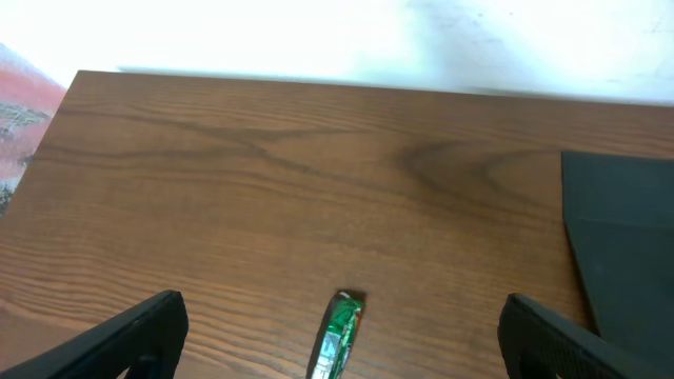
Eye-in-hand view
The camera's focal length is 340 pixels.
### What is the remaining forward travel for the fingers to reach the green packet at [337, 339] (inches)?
6.0 inches.

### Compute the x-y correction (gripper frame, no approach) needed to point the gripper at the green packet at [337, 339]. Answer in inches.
Left 0.1 inches, down 7.6 inches.

